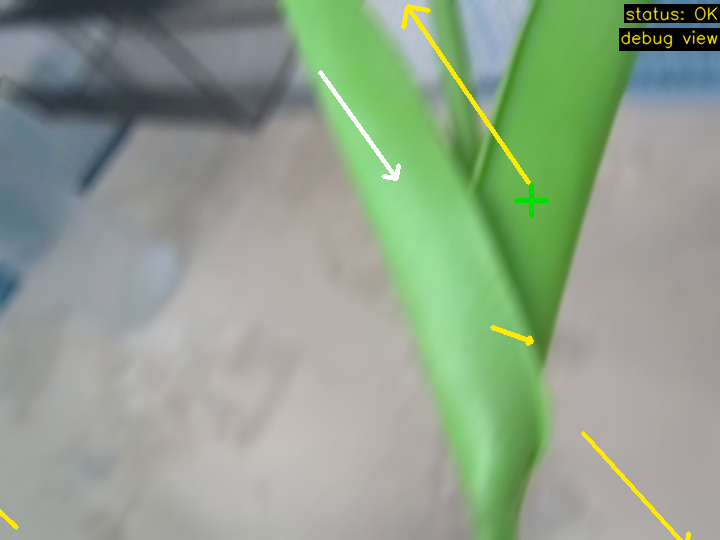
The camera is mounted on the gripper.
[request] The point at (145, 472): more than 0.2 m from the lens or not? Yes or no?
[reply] Yes
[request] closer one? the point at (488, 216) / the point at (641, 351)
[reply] The point at (488, 216)
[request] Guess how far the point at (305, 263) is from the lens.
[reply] 0.494 m
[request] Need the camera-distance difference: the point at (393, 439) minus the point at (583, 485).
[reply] 0.081 m
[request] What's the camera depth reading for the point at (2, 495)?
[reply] 0.544 m
